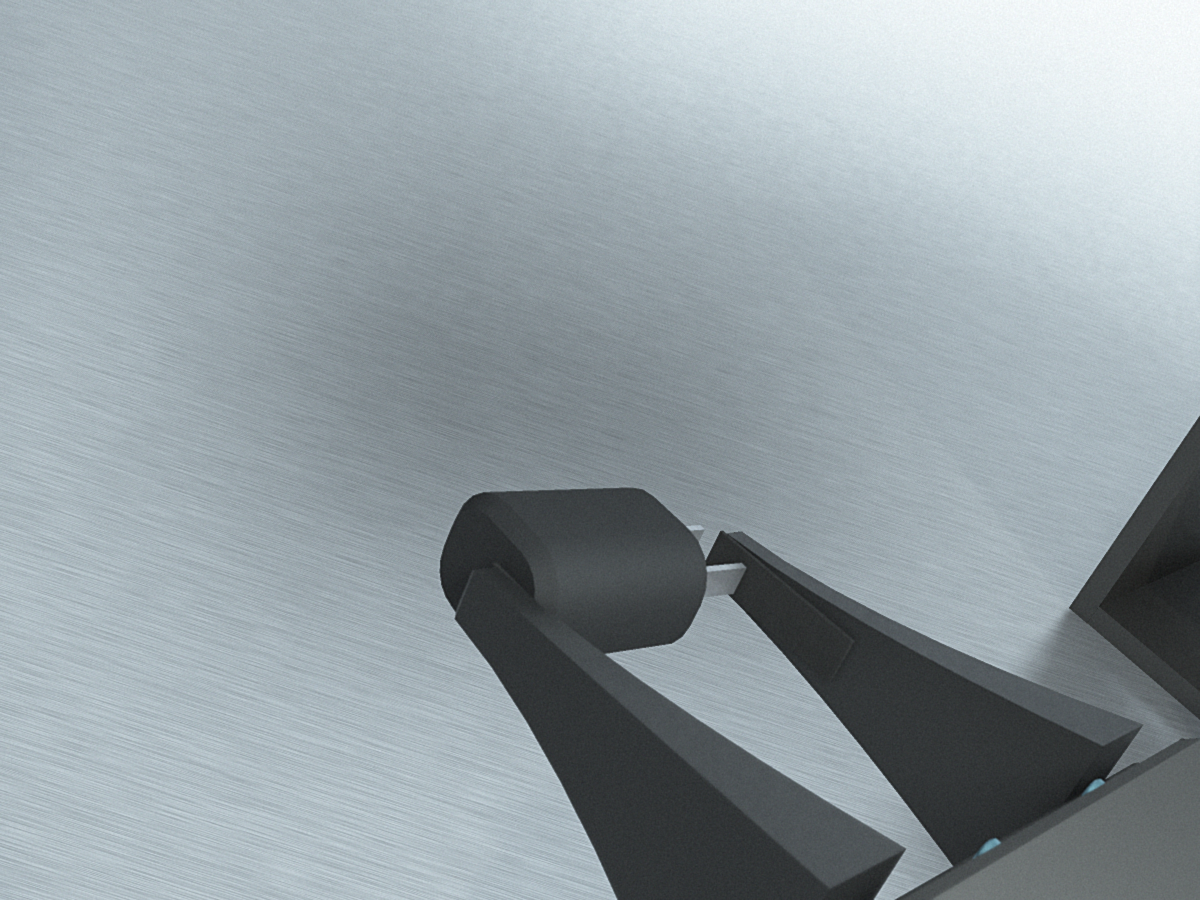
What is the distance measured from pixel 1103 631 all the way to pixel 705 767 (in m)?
0.834

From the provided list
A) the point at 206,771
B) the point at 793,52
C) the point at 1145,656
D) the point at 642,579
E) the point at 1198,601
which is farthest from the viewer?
the point at 793,52

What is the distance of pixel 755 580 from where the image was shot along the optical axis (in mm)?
249

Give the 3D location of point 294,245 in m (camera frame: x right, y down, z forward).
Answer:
(-0.243, -0.163, 1.031)

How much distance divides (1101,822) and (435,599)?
60.4 centimetres

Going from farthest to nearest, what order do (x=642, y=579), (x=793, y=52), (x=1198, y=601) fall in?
1. (x=793, y=52)
2. (x=1198, y=601)
3. (x=642, y=579)

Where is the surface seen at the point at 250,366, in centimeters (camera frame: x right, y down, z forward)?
(-23.9, -5.7, 88.4)

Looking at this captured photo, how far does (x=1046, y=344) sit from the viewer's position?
1.311m

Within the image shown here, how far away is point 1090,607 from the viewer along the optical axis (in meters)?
0.928

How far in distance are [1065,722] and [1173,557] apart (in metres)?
0.830

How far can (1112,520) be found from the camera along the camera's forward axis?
1063mm

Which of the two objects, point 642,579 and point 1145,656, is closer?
point 642,579

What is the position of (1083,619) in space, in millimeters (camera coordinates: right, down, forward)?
(348, 122, 933)

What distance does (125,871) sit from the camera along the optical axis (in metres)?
0.562

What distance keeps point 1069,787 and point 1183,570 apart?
0.874m

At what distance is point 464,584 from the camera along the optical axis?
218 millimetres

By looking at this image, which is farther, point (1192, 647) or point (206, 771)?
point (1192, 647)

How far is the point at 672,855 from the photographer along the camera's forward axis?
0.171 m

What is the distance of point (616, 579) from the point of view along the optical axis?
0.214 meters

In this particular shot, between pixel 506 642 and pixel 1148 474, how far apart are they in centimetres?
107.1

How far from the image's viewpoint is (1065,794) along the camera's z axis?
209 millimetres

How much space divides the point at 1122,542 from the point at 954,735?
74.2 cm
